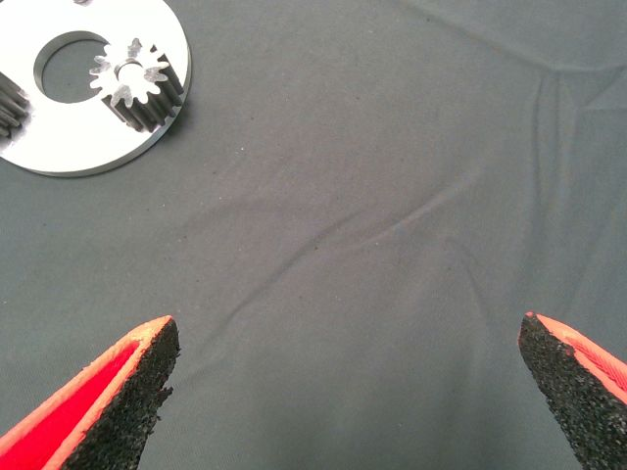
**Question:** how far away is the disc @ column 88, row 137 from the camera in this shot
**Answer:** 0.212m.

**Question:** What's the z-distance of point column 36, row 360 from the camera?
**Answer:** 0.193m.

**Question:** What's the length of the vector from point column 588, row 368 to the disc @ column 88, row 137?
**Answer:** 0.244m.

